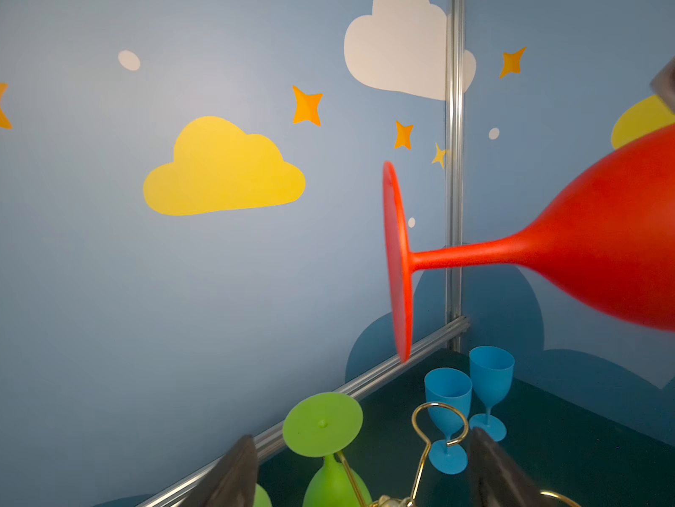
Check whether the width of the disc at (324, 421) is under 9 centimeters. yes
